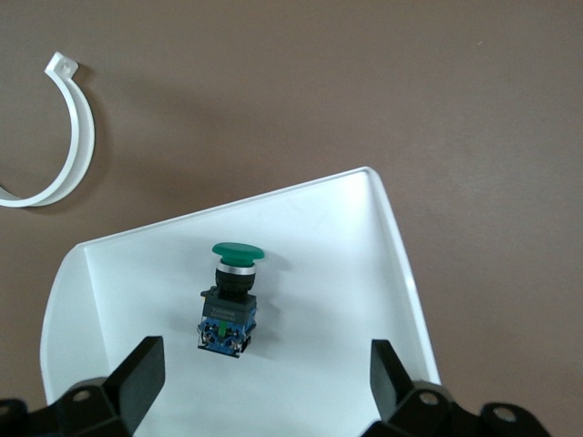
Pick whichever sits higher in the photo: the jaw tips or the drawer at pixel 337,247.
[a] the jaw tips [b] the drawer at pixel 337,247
b

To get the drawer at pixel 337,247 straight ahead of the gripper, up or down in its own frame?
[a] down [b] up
b

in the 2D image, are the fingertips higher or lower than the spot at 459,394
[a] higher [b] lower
a

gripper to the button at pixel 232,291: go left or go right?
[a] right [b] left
b

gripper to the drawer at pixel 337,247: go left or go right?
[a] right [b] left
a

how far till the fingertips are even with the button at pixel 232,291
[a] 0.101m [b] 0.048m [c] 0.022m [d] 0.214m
a

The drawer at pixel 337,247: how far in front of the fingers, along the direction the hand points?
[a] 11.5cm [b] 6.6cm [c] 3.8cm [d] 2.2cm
a

